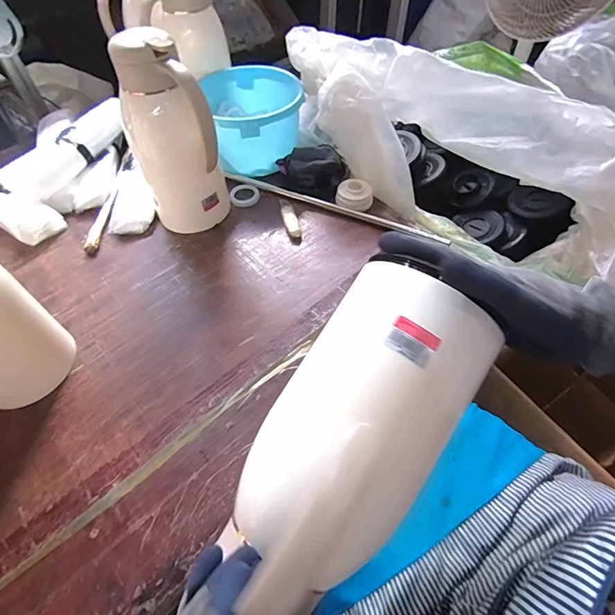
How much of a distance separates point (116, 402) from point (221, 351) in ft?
0.485

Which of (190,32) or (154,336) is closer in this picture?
(154,336)

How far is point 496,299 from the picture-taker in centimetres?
27.5

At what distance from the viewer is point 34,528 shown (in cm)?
41.7

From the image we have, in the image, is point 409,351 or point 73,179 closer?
point 409,351

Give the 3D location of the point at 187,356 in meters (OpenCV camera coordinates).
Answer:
(-0.166, 0.068, 0.536)

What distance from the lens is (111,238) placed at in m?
0.682

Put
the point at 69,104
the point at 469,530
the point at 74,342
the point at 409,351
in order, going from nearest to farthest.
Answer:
the point at 409,351 → the point at 469,530 → the point at 74,342 → the point at 69,104

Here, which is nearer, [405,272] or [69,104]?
[405,272]

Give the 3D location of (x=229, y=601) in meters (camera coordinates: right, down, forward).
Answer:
(-0.044, 0.165, 0.218)

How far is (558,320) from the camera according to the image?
265 mm

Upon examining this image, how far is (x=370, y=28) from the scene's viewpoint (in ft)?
6.947

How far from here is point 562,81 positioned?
1331 mm

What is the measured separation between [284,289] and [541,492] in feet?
1.376

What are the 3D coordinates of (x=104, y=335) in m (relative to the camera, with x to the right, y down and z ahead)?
(-0.294, 0.041, 0.562)

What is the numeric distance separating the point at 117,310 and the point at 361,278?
16.73 inches

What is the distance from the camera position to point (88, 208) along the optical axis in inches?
28.78

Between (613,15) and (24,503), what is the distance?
213.5cm

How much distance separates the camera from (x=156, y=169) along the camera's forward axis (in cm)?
62.4

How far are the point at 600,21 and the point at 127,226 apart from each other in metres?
1.747

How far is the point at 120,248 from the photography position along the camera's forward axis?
0.668 m

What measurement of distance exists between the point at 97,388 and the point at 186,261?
240 millimetres

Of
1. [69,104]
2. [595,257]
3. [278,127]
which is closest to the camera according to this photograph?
[595,257]
